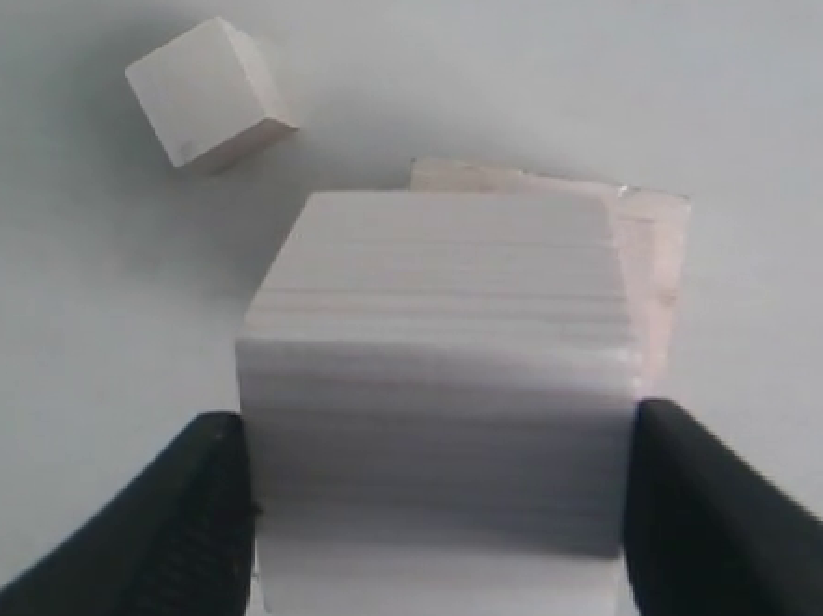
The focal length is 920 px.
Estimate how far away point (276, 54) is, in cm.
35.9
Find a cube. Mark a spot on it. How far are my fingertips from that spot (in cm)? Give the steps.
Where the fingertips would meet: at (432, 479), depth ≈ 12.0 cm
Cube: at (436, 348), depth ≈ 10.5 cm
Forward = object depth − fingertip depth = 10.5 − 12.0 = -1.5 cm
Right of the fingertips ≈ 0.0 cm
Down from the fingertips ≈ -1.9 cm
Total distance = √(forward² + right² + down²) = √((-1.5)² + 0.0² + (-1.9)²) = 2.4 cm
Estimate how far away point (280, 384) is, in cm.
11.0
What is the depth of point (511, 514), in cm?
11.4
